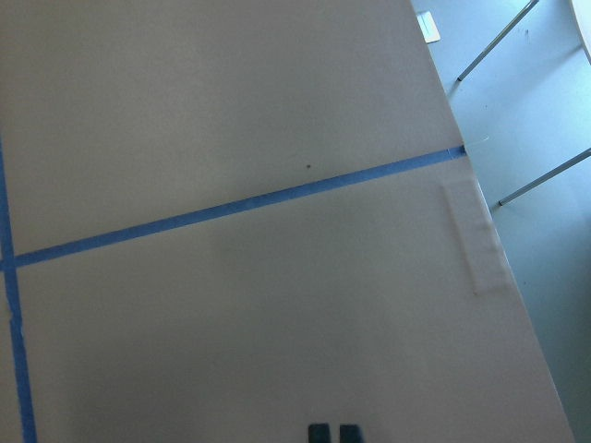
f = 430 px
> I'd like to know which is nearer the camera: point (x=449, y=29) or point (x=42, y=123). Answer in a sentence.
The nearer to the camera, of point (x=449, y=29) and point (x=42, y=123), is point (x=42, y=123).
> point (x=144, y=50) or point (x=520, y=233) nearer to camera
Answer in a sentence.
Depth-wise, of point (x=144, y=50) and point (x=520, y=233), the nearer is point (x=144, y=50).
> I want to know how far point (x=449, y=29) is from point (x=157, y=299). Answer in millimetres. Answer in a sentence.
Going straight from point (x=449, y=29) to point (x=157, y=299) covers 1404 mm.
